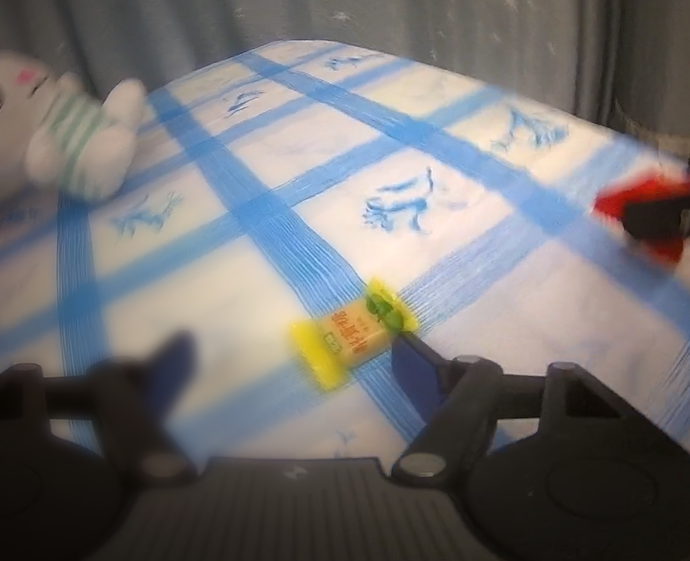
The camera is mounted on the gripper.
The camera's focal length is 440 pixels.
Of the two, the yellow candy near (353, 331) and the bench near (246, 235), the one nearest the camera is the yellow candy.
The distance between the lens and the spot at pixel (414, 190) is 23.5 cm.
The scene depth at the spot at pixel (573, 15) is 74.2 cm.
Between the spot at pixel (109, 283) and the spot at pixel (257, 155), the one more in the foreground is the spot at pixel (109, 283).
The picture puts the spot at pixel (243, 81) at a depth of 41.1 cm.
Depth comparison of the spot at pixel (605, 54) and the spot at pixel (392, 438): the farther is the spot at pixel (605, 54).
